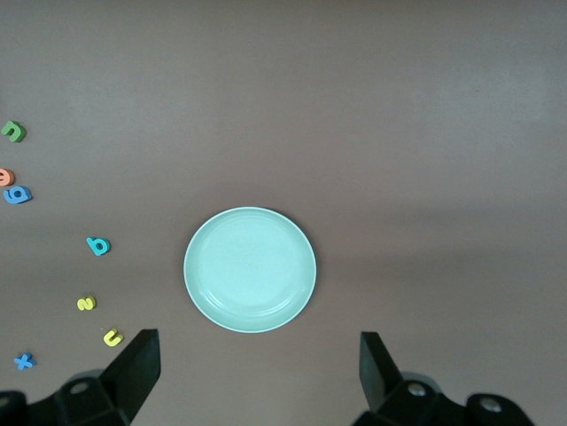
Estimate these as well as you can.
In terms of distance to the camera, which is greater: the spot at (354,84) or the spot at (468,340)? Answer: The spot at (468,340).
How far is the spot at (494,41) from where the picture was taken? Answer: Around 0.474 metres.
Next, the distance between the spot at (203,241) and the spot at (354,84). Answer: Around 0.319 metres.
